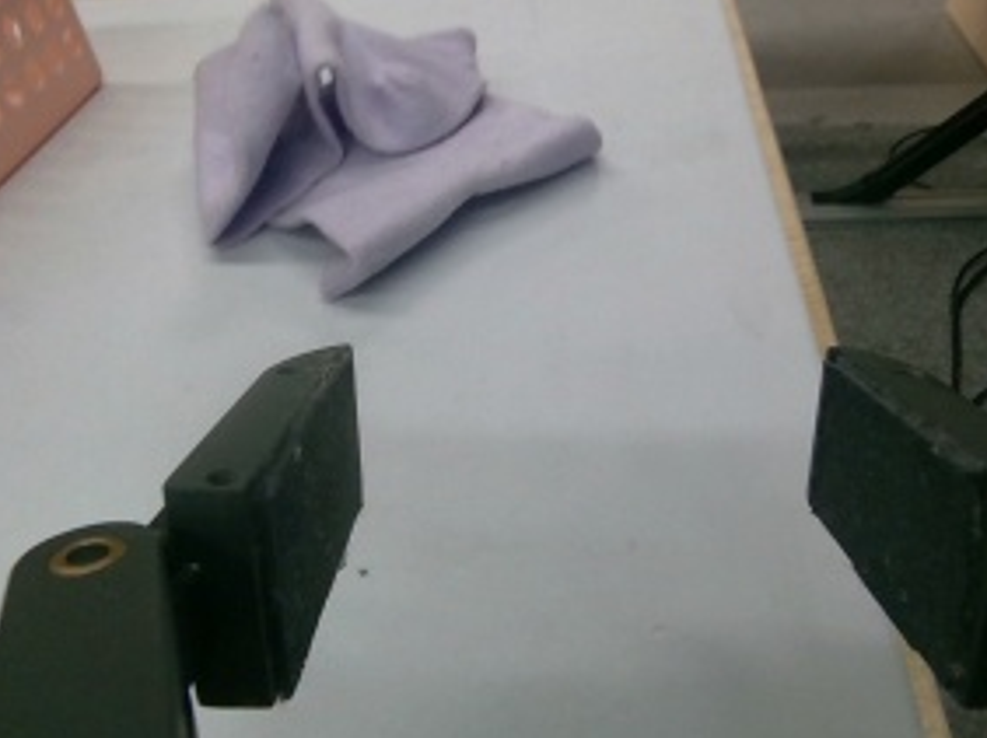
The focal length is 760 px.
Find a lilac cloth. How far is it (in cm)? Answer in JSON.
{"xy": [355, 138], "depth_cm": 22.8}
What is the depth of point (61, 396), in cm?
18.6
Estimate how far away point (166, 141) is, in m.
0.283
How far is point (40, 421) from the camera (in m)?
0.181
